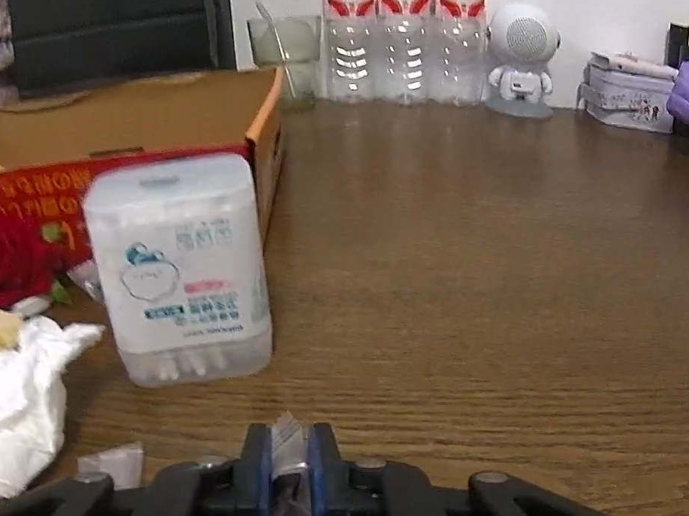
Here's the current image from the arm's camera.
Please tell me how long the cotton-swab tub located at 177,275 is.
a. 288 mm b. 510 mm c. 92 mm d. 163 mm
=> c
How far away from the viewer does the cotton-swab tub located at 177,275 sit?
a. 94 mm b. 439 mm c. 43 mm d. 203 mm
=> d
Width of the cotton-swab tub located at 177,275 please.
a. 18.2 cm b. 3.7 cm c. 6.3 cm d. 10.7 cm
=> c
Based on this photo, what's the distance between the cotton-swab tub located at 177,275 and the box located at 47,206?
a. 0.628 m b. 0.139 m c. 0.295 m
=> b
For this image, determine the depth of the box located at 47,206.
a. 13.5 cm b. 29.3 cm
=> b
